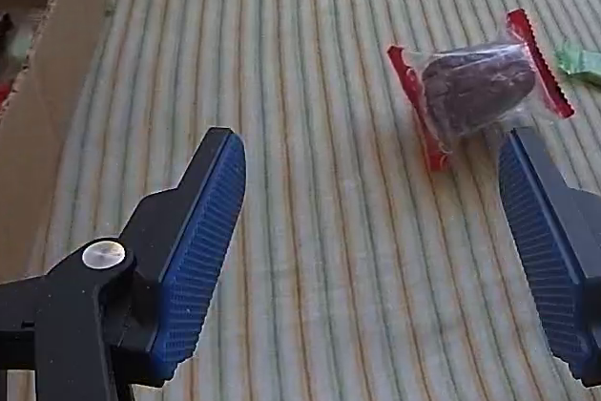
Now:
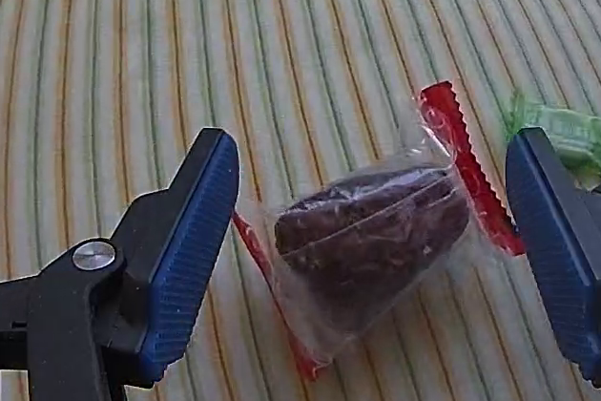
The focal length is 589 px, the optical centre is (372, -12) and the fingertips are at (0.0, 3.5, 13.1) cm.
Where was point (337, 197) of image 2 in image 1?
[458, 53]
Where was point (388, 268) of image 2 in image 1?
[489, 93]
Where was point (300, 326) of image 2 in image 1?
[433, 126]
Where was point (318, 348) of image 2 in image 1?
[444, 140]
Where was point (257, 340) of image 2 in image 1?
[402, 148]
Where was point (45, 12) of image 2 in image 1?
out of view
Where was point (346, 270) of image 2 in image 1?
[464, 88]
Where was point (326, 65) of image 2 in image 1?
[446, 19]
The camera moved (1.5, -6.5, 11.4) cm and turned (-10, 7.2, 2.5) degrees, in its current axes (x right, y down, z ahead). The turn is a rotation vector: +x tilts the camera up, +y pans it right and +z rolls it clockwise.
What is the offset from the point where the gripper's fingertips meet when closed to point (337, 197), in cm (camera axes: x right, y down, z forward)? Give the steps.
Match in image 1: (458, 53)
Lens distortion: small
Corrected for the turn = (458, 53) rotated by (10, -7.2, -2.5) degrees = (384, -53)
Shift in y = -53 - 197 = -250 px
Pixels from centre = -53 - (-12) = -41 px
Depth = (focal length * move down - pixels from centre * move ahead) / shift = (589 * (-6.5) - (-41) * 11.4) / (-250) = (-3828.5 - (-467.4)) / (-250) = -3361.1 / (-250) = 13.4 cm
Right of the camera: about -0.8 cm
Down from the camera: about 5.0 cm
From the fingertips = (right, down, depth) - fingertips = (-0.8, 5.0, 13.4) - (0.0, 3.5, 13.1) = (-0.8, 1.5, 0.3) cm
If I closed now, would that point be between the fingertips? maybe
